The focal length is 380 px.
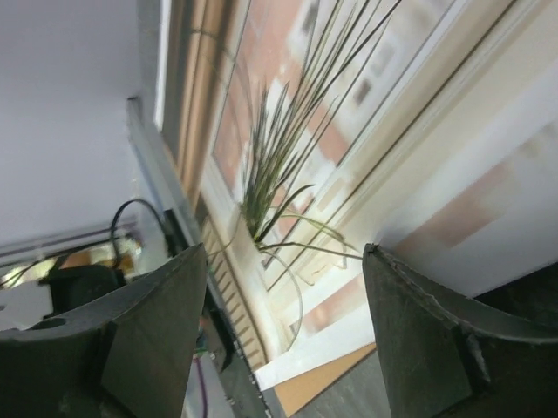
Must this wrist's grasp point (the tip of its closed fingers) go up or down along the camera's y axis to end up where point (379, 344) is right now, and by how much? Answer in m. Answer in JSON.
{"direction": "down", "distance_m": 0.028}

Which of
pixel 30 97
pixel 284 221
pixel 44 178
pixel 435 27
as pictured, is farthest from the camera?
pixel 44 178

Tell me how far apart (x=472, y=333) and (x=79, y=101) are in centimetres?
61.4

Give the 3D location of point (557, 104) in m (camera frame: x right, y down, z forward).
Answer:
(0.065, -0.024, 0.086)

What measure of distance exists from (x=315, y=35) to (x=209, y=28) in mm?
114

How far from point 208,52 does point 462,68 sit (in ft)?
0.621

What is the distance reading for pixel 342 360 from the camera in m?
0.196

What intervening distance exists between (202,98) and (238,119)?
0.062 meters

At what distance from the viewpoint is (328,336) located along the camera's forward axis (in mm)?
202

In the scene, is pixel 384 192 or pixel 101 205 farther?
pixel 101 205

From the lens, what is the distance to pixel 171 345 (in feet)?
0.342

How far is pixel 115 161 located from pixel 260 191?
1.685 feet

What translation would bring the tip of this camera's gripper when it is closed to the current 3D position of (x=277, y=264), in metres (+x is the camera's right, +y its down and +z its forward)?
(-0.003, 0.017, 0.087)

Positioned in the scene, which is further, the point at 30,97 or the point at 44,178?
the point at 44,178

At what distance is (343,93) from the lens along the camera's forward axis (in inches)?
5.84

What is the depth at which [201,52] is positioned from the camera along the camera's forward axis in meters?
0.264

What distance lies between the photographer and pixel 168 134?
0.386m

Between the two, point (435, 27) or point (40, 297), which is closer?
point (435, 27)

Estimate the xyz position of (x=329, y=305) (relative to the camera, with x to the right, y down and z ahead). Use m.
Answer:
(0.026, 0.050, 0.194)

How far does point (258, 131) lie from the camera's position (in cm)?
21.8

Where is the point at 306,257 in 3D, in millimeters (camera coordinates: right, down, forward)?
(15, 26, 203)

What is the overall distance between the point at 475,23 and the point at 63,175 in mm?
674

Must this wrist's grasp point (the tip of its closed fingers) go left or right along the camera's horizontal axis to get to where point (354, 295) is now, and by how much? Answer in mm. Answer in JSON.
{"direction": "right", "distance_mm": 33}

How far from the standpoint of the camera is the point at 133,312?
0.271ft

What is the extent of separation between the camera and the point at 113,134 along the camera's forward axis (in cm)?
62.0

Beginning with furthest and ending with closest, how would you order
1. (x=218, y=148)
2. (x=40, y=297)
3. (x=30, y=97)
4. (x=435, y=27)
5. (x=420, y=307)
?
(x=30, y=97)
(x=40, y=297)
(x=218, y=148)
(x=435, y=27)
(x=420, y=307)

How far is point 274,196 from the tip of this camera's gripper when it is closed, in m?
0.074
